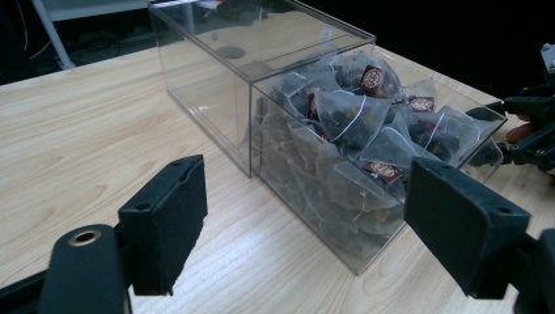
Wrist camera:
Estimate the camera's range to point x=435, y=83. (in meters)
0.254
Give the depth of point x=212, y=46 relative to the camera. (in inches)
14.9
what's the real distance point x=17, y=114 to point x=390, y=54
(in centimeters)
56.6
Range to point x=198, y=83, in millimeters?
282
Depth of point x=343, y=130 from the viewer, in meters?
0.191
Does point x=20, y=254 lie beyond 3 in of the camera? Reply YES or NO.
YES
